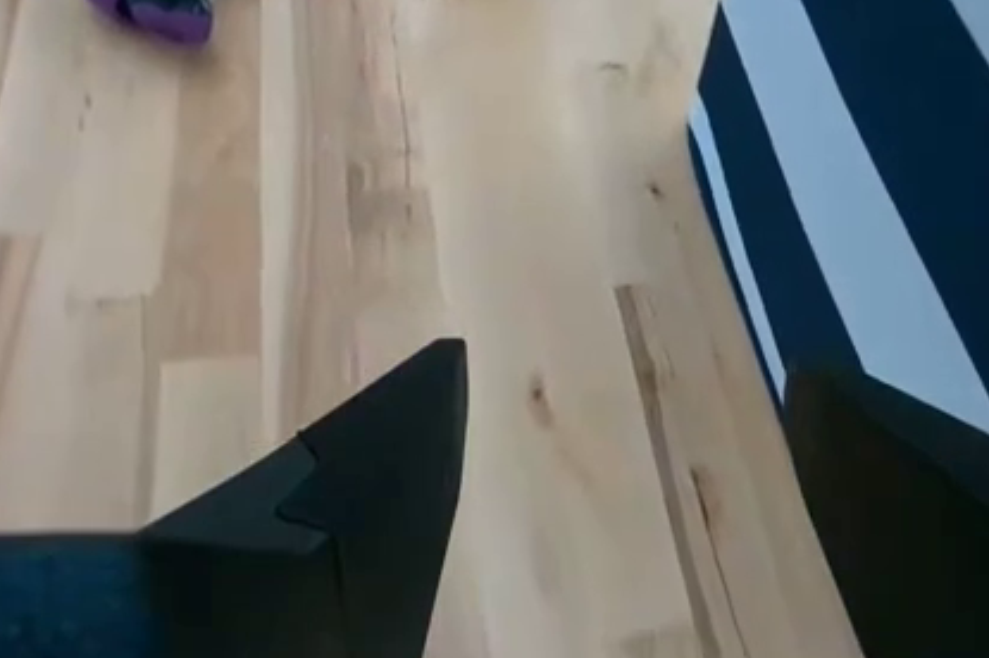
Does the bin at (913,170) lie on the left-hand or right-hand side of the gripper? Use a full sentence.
With the gripper as reference, the bin at (913,170) sits to the right.

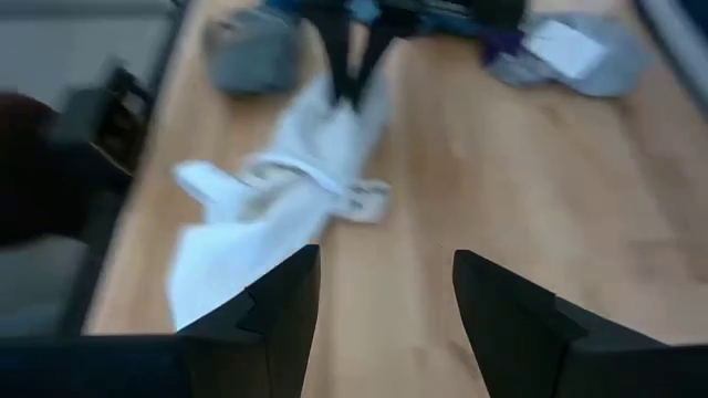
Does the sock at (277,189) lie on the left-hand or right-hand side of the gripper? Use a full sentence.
With the gripper as reference, the sock at (277,189) sits to the left.

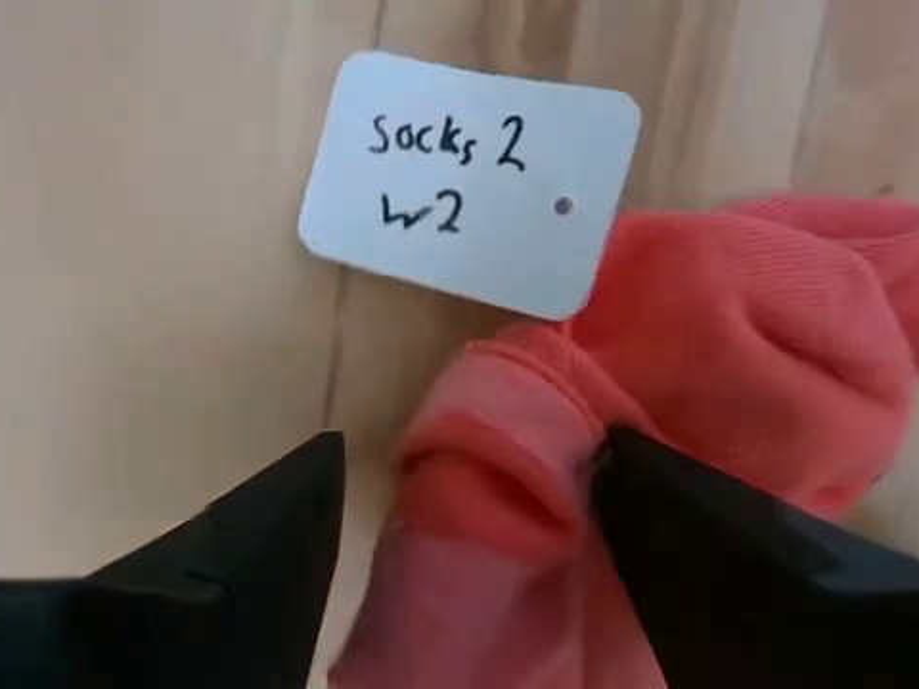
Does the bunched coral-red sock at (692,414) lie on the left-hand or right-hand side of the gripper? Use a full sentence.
With the gripper as reference, the bunched coral-red sock at (692,414) sits to the right.

